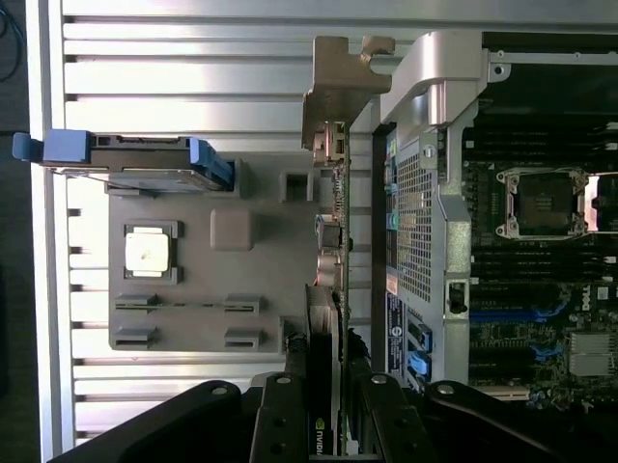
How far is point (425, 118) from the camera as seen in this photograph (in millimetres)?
267

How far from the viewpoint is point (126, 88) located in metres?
0.397

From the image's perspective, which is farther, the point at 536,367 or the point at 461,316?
the point at 536,367

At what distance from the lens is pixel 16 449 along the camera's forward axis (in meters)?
1.430

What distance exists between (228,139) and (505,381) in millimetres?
388

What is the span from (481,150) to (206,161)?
0.283 m

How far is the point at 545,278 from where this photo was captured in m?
0.394

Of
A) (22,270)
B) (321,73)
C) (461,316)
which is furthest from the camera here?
(22,270)

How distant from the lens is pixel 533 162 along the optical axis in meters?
0.390

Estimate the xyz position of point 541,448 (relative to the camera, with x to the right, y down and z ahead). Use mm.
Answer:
(47, 43, 76)

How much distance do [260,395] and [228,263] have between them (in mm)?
303

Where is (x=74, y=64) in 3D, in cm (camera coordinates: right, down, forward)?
(-24.6, -18.2, 39.7)

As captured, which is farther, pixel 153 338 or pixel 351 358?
pixel 153 338

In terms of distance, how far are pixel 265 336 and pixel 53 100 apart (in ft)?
1.092

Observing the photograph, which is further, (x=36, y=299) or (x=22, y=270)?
(x=22, y=270)

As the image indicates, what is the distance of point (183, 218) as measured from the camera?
1.291 feet

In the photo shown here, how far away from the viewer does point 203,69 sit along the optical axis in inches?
15.66

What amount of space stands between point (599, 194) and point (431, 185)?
24.7 cm

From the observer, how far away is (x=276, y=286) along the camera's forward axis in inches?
15.83

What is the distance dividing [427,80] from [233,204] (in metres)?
0.227

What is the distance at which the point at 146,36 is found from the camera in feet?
1.299

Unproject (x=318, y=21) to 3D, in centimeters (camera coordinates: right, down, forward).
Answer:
(1.1, -22.6, 39.8)

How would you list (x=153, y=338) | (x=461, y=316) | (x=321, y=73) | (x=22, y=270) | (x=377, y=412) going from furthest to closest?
(x=22, y=270) → (x=153, y=338) → (x=461, y=316) → (x=321, y=73) → (x=377, y=412)
